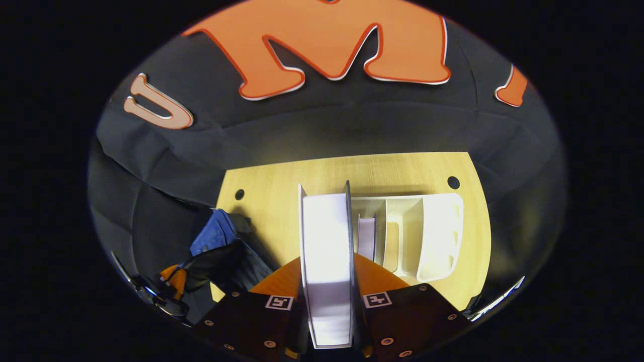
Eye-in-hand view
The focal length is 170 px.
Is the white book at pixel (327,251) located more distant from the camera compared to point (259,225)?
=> No
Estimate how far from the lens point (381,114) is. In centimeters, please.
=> 30.4 cm
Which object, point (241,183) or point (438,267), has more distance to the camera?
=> Point (241,183)
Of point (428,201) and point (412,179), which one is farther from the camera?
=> Point (412,179)
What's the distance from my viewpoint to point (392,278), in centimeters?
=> 8.5 cm
